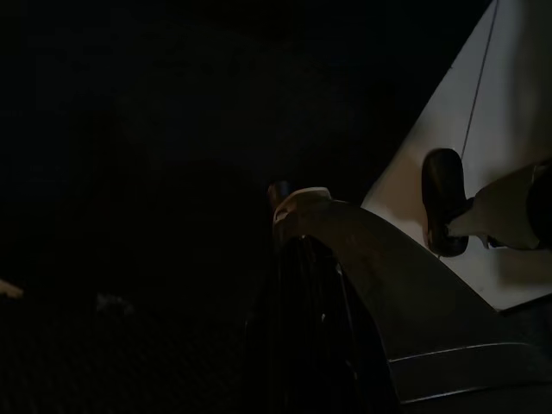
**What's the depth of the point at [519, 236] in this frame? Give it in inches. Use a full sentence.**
Looking through the camera, the point at [519, 236] is about 12.9 inches away.

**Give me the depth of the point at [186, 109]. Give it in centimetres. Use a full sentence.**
In camera coordinates, the point at [186, 109] has a depth of 53.2 centimetres.

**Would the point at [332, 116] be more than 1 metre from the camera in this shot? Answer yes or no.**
no

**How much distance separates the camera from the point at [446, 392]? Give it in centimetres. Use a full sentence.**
From the lens, the point at [446, 392] is about 9.1 centimetres away.

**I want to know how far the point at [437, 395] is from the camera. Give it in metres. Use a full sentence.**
Measured from the camera, the point at [437, 395] is 0.090 metres away.

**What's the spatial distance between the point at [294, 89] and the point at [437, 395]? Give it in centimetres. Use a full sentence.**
The point at [294, 89] and the point at [437, 395] sit about 50.7 centimetres from each other.

